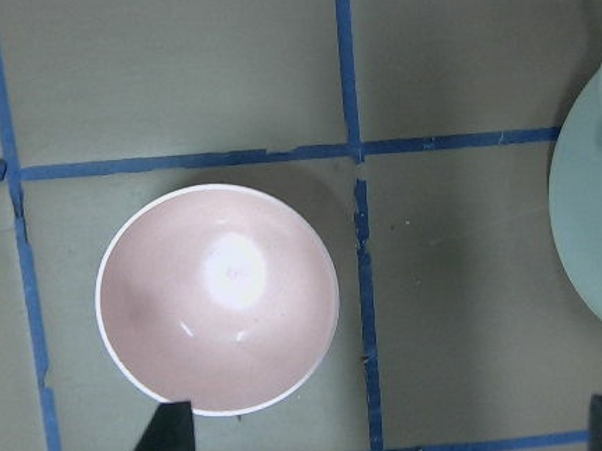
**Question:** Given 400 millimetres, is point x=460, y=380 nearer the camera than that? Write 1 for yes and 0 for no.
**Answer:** 0

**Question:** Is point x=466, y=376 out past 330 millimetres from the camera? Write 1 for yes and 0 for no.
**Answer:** 1

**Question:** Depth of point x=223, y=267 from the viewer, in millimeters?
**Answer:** 459

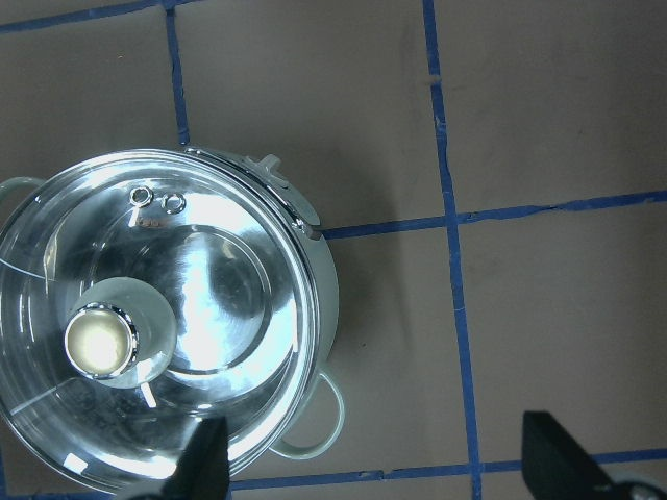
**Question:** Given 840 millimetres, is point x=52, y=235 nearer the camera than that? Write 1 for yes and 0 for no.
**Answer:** 1

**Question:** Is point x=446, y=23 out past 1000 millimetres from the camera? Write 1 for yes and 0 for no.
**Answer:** 0

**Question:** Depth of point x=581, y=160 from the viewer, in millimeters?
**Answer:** 440

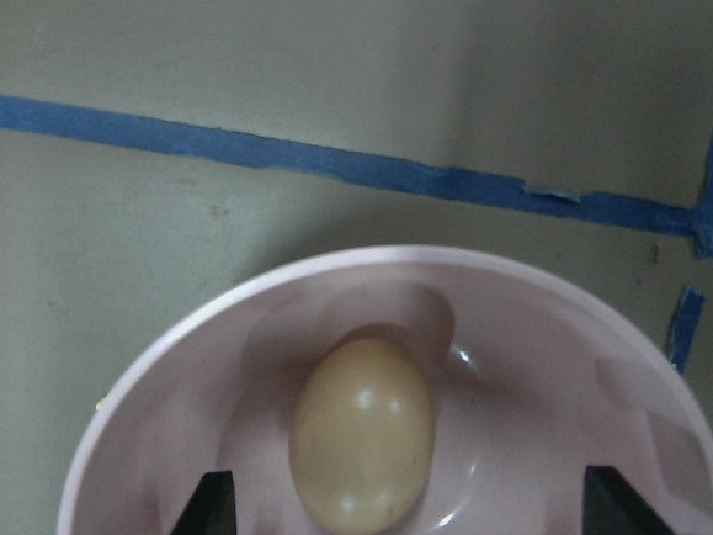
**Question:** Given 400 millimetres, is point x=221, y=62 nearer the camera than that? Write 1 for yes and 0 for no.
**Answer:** 1

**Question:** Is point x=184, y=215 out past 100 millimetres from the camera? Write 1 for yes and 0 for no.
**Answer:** 1

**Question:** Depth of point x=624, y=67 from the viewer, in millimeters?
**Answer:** 175

